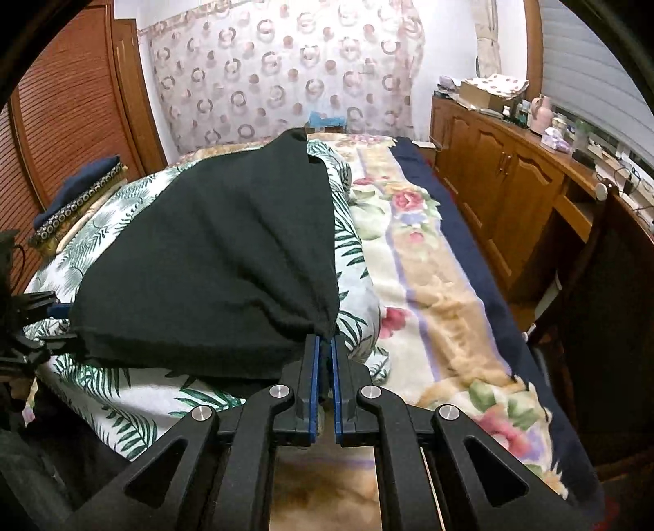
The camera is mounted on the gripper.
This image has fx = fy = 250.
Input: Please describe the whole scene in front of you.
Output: A dark piece of cloth lies over white bedding with green leaf prints on a bed that also has a floral cover. A stack of folded items sits at the left near a brown slatted wooden door, and wooden cabinets with items on top run along the right. Black gripper arms reach in from the bottom of the view.
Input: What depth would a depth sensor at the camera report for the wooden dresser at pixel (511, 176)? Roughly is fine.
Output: 35 in.
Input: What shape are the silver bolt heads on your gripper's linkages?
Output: Round
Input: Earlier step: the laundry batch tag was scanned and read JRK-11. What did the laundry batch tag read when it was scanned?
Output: JRK-11
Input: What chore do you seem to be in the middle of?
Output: Handling or folding a dark garment
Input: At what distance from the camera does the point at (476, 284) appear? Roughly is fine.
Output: 21 in.
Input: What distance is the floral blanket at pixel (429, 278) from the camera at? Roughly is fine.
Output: 21 in.
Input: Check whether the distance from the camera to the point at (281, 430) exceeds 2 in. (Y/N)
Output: Y.
